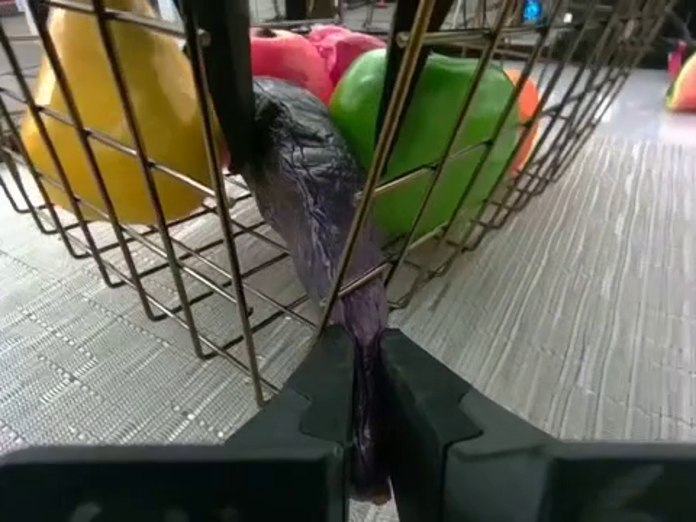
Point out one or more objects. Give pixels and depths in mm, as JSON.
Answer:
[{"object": "yellow pear", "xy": [109, 123], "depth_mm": 139}, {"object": "purple eggplant", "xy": [311, 173], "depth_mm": 124}]

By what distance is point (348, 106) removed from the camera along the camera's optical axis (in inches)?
6.35

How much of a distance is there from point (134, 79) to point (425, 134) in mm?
92

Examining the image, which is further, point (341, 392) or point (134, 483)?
point (341, 392)

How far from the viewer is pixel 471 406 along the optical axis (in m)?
0.07

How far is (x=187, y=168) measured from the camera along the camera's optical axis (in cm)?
14.7

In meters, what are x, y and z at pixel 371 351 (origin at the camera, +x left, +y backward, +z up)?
(-0.005, -0.096, -0.018)

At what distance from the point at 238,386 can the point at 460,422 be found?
12.7 centimetres

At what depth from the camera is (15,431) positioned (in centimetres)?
15.3

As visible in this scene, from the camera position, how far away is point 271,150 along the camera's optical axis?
134 mm

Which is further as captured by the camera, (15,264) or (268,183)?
(15,264)

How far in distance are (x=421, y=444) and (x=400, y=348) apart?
0.089ft

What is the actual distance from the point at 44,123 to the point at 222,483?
5.92 inches

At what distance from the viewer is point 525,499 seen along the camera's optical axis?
4.0 centimetres

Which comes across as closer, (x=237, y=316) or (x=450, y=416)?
(x=450, y=416)

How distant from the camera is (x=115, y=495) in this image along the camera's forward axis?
35 mm

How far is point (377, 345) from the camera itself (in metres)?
0.10

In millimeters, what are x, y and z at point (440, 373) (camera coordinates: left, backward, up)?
(-15, -80, -19)
